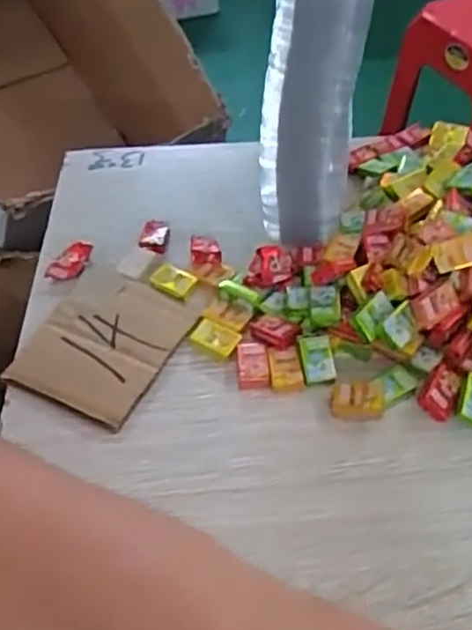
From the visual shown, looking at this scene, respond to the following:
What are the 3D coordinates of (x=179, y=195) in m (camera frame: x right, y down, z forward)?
(-0.041, -0.087, 0.497)

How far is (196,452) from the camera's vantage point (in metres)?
0.356

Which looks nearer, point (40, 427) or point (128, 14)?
point (40, 427)

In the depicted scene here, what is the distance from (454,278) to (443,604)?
0.164 m

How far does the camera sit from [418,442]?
35.2cm

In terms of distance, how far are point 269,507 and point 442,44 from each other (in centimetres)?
90.7

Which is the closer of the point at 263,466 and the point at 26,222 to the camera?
the point at 263,466

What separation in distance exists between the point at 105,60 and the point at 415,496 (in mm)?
1299

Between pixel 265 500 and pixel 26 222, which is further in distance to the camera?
pixel 26 222

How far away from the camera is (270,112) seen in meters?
0.373

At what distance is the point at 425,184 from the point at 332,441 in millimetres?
177

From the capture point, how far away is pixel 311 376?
374 mm

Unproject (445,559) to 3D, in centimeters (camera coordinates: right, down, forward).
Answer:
(9.4, 10.9, 31.3)

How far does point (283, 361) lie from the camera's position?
0.381 m

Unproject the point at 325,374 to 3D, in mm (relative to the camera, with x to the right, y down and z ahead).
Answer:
(48, 32, 374)

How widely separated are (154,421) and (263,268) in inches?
4.47

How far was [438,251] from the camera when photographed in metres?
0.369

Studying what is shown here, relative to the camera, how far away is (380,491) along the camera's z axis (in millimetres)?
337

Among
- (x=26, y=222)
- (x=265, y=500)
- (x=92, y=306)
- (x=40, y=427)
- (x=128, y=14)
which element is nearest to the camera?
(x=265, y=500)

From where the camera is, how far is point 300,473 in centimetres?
34.5

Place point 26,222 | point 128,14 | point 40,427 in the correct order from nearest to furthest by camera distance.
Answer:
point 40,427, point 26,222, point 128,14

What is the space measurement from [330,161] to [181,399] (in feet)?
0.520

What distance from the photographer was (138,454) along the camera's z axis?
1.175ft
